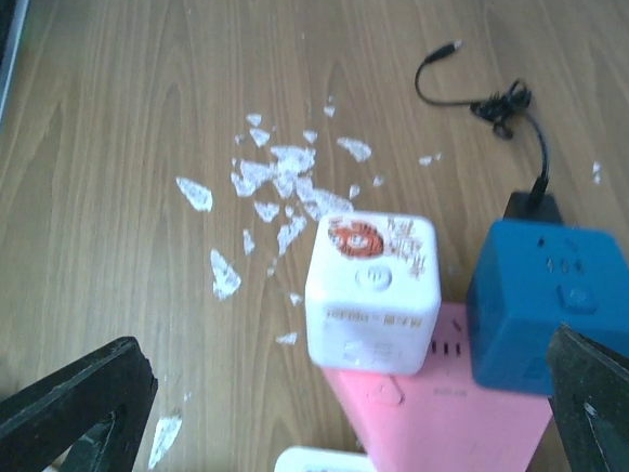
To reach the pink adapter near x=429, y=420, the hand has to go right.
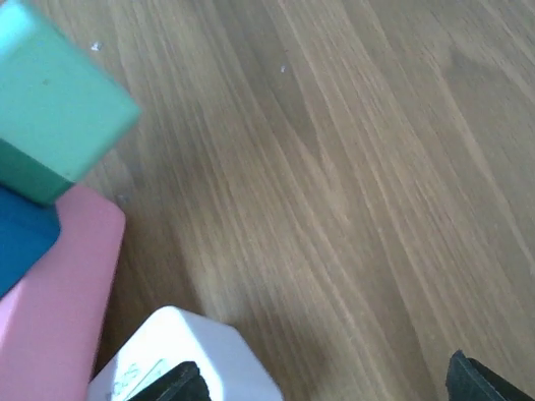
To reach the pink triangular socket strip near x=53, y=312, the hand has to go left.
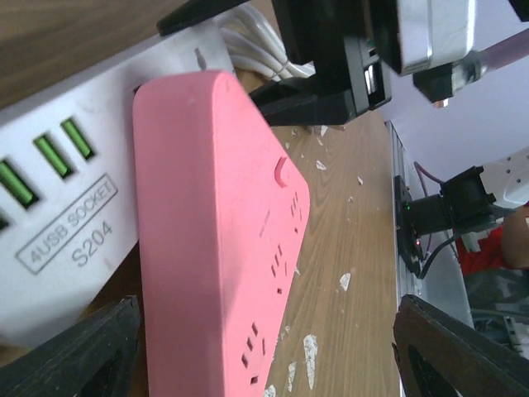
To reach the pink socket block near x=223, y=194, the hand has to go left.
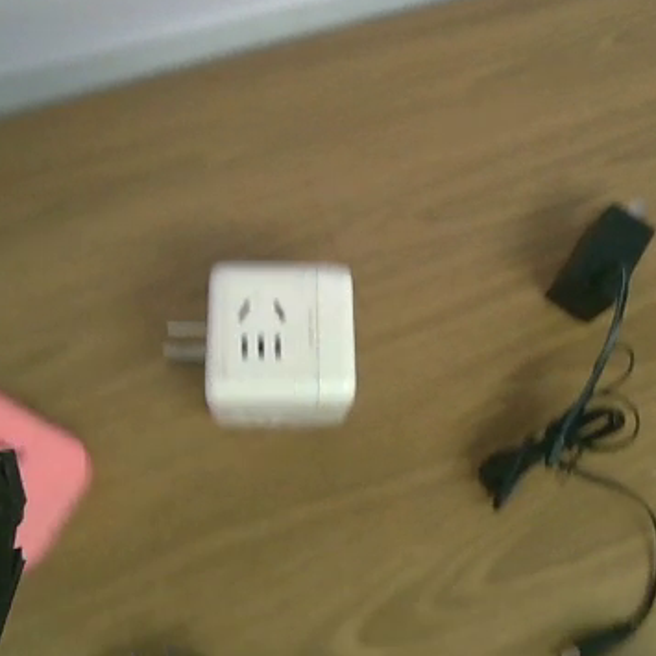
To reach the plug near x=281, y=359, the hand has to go left.
